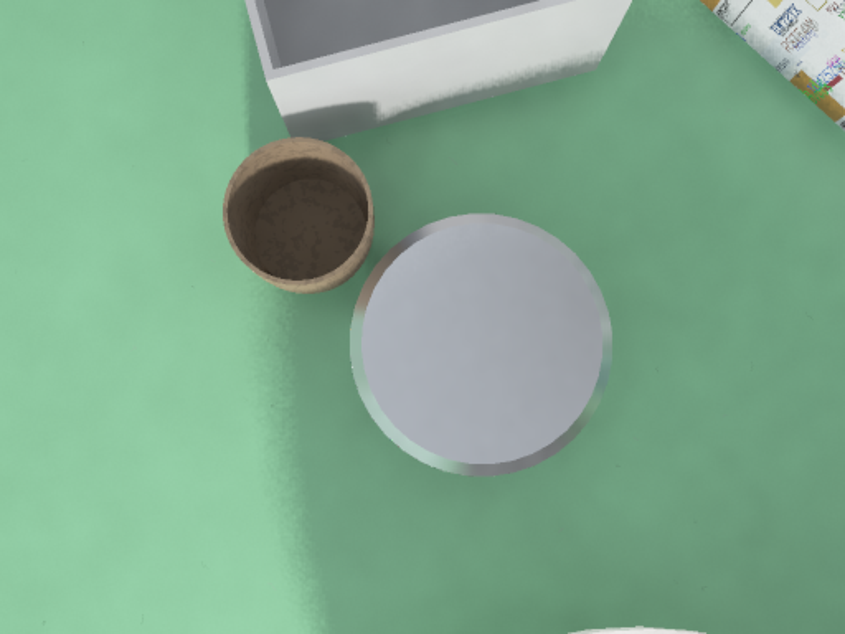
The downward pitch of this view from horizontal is 84°.
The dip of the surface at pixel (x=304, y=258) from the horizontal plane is 0°.
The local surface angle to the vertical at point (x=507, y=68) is 0°.
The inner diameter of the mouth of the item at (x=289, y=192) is 2 inches.
